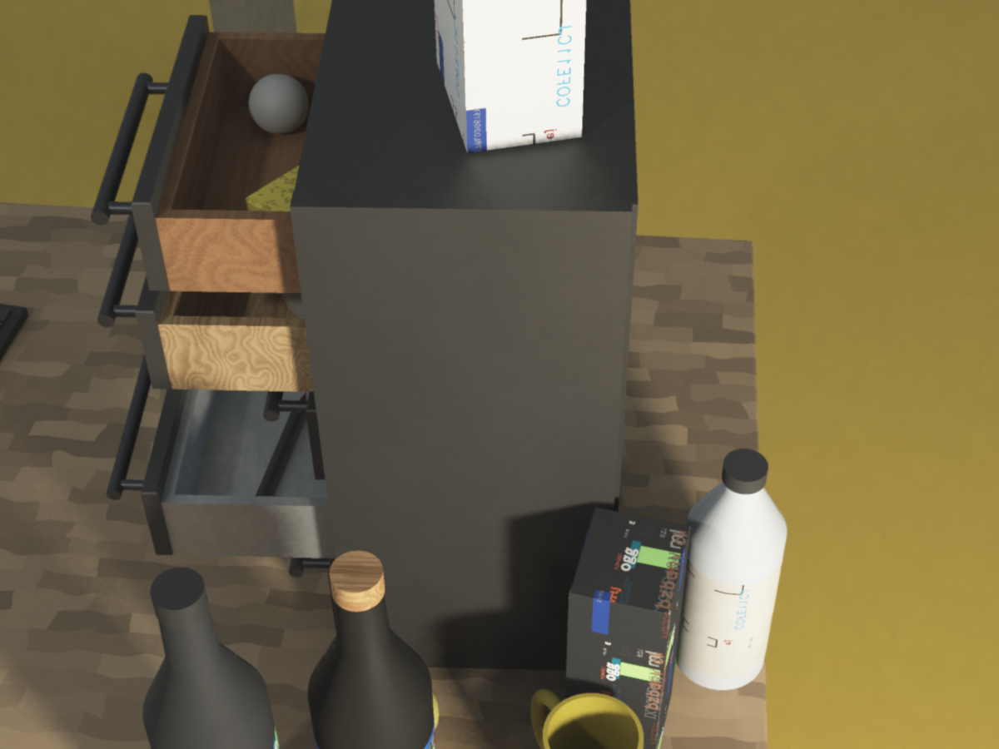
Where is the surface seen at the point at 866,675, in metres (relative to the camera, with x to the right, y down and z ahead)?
(0.475, 0.389, 2.105)

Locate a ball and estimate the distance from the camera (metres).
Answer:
[278, 103], 1.071 metres

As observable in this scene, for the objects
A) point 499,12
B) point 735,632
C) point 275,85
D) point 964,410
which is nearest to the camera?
point 499,12

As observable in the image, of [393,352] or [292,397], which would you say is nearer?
[393,352]

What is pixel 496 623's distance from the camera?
1184 mm

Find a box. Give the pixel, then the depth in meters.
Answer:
[628, 614], 1.027 meters

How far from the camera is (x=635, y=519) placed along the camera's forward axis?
107.1 centimetres

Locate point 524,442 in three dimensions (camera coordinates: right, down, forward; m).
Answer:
(0.016, 0.044, 1.045)

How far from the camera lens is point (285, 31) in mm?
2893

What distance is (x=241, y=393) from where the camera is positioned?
128.9 centimetres

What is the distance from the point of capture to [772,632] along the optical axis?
215.5cm

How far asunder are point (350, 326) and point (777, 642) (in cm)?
130.8

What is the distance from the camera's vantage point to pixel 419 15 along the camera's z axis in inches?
41.37

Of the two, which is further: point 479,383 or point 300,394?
point 300,394

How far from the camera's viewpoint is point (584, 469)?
106.2 centimetres

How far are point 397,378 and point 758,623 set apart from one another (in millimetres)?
341

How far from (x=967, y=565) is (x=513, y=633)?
1217 millimetres

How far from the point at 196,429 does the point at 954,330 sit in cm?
164.9

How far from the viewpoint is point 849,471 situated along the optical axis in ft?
7.72
